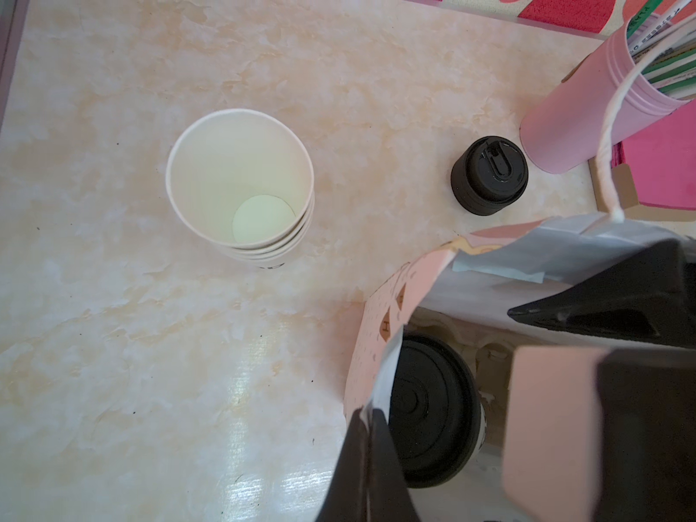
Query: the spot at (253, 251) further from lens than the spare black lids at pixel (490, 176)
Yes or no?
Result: no
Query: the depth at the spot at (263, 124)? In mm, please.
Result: 204mm
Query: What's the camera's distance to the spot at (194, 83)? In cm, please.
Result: 36.5cm
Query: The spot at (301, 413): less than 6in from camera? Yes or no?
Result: no
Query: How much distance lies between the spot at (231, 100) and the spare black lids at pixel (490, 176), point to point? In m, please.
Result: 0.330m
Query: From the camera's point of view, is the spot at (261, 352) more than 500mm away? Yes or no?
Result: no
